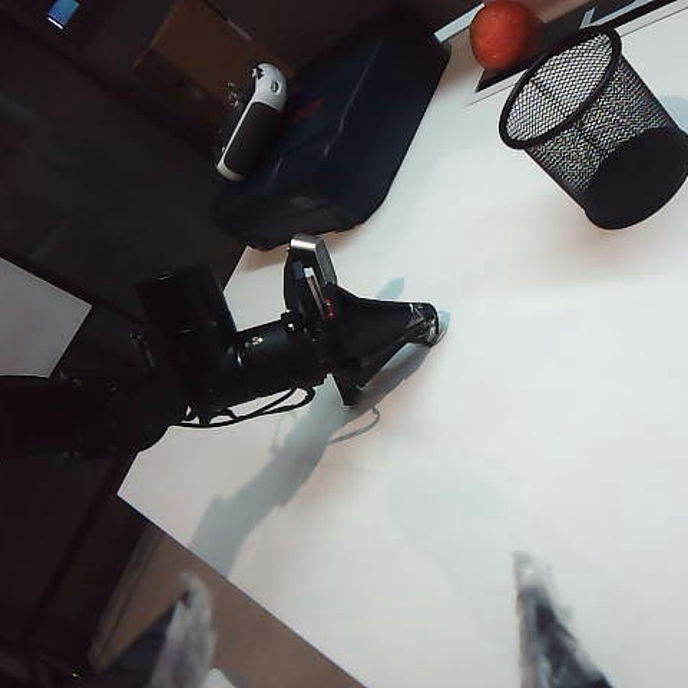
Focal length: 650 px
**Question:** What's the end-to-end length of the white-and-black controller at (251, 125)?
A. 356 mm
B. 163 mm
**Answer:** B

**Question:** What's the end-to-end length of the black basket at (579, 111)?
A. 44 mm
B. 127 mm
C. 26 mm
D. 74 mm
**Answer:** B

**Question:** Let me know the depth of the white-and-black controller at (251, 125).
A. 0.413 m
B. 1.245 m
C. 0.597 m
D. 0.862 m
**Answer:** D

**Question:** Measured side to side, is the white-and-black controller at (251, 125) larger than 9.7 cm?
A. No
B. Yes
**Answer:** A

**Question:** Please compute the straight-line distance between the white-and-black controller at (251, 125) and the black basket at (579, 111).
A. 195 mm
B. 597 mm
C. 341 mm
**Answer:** B

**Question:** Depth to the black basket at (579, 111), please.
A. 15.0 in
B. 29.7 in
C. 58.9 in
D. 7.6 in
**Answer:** A

